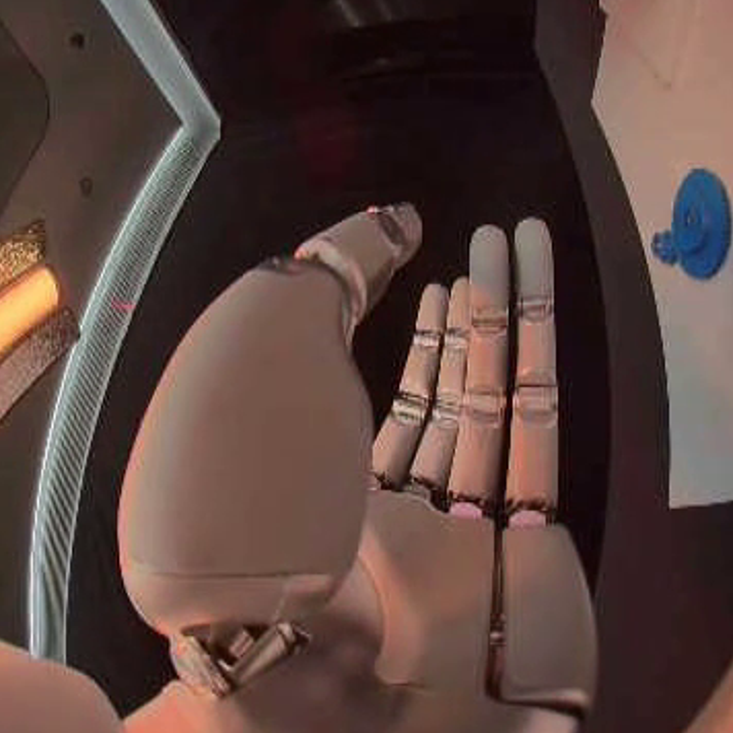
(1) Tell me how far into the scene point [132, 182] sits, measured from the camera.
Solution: approx. 98.7cm
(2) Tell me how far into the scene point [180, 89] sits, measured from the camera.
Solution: approx. 105.4cm
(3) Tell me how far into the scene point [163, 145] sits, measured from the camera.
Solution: approx. 108.0cm
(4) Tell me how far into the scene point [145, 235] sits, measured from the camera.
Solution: approx. 105.8cm
